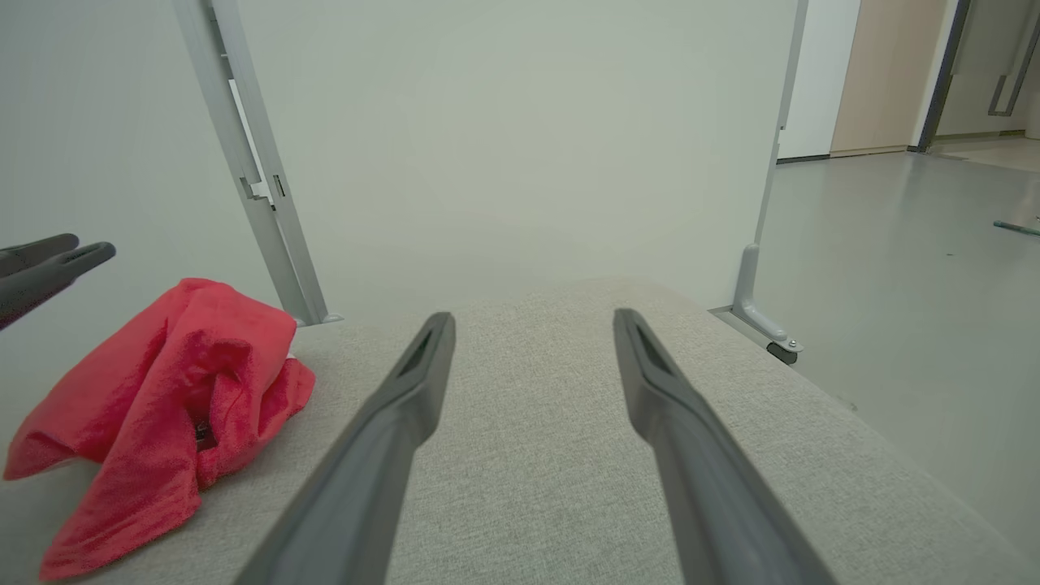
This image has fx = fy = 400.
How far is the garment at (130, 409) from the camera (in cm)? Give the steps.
True size ≈ 10.9 cm
Edges: (84, 359), (204, 489)
Size in pixels = √((204 - 84)² + (489 - 359)²) = 177 px
Distance = focal length · true size / size in pixels = 400 · 10.9 / 177 = 24.6 cm
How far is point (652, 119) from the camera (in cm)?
75.3
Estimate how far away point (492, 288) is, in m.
0.816
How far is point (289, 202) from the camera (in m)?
0.664
